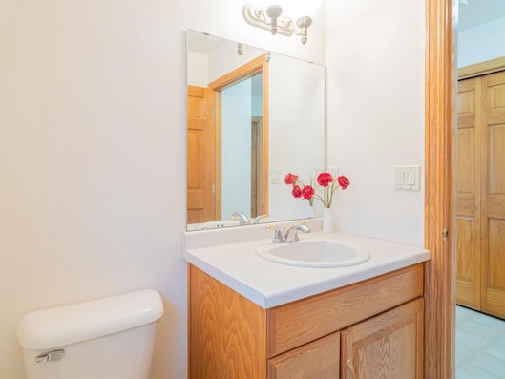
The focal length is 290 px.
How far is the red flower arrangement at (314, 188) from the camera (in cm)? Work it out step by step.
Opposite edges: (284, 182), (350, 182)
Actual span ≈ 35.5 cm
Apparent span = 350 - 284 = 66 px
Depth = focal length × actual span / apparent span = 290 × 35.5 / 66 = 156.0 cm
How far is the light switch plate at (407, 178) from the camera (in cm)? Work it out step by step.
Opposite edges: (394, 178), (420, 178)
Actual span ≈ 11.4 cm
Apparent span = 420 - 394 = 26 px
Depth = focal length × actual span / apparent span = 290 × 11.4 / 26 = 127.2 cm
